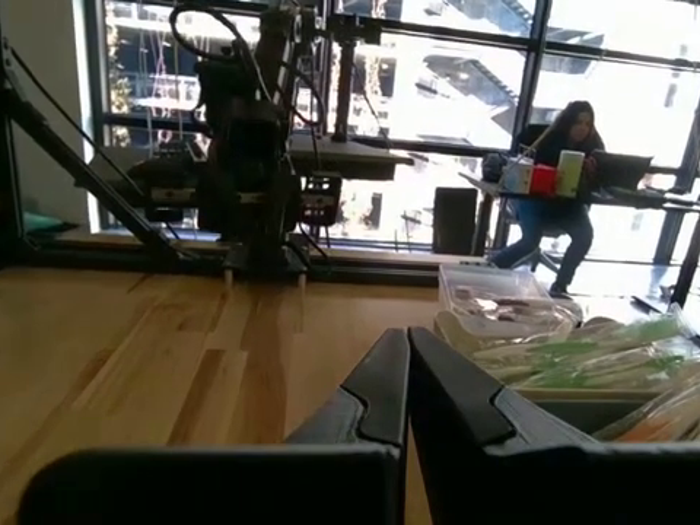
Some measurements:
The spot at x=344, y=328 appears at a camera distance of 58 centimetres.
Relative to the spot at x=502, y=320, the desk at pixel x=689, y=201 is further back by 189 centimetres.
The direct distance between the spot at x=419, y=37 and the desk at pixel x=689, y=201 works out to 204 centimetres.
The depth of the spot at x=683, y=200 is 238 centimetres.
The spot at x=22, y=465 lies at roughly 33 centimetres from the camera.
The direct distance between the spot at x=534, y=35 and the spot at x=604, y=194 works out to 165 centimetres.
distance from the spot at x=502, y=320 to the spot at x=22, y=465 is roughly 42 centimetres
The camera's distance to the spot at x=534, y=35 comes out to 334 centimetres.
